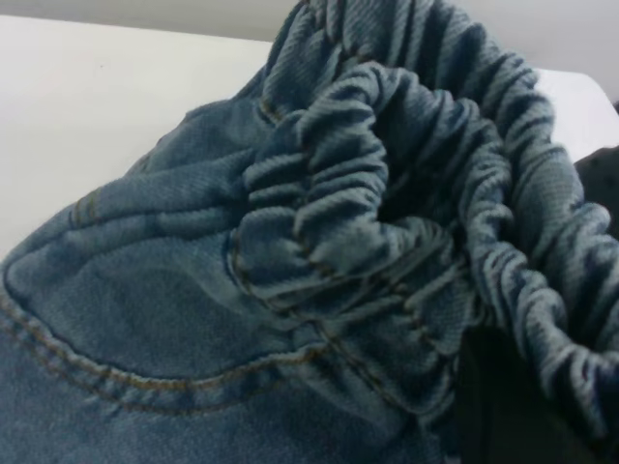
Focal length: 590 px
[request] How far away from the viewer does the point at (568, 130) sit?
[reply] around 65 centimetres
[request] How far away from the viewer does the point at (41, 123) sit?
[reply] around 35 centimetres
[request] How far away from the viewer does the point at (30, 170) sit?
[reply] around 33 centimetres
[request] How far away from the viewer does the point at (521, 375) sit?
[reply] around 10 centimetres
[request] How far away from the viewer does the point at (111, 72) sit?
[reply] around 39 centimetres
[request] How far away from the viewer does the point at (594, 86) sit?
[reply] around 73 centimetres
